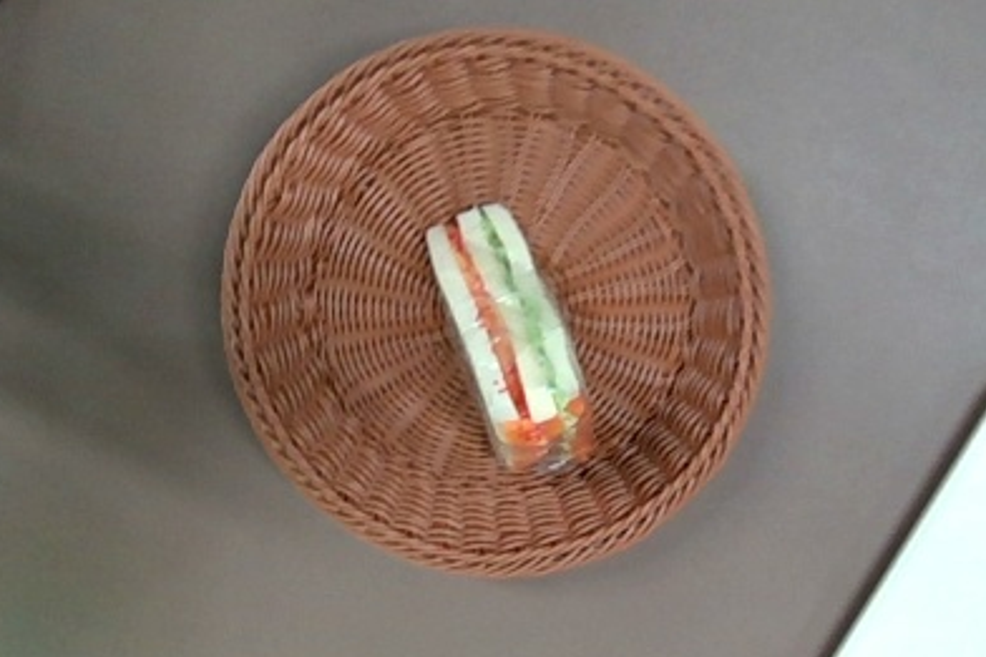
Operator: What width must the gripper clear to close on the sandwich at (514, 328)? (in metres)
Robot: 0.051 metres wide.
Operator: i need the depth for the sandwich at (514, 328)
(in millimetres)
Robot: Estimated at 482 millimetres.
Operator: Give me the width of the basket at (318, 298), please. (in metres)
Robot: Best guess: 0.294 metres.
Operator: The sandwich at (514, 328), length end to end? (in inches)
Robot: I make the sandwich at (514, 328) about 5.7 inches.
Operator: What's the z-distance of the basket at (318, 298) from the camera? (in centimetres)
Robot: Estimated at 56.8 centimetres.
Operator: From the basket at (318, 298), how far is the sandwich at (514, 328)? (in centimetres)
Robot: It comes to 14.8 centimetres.
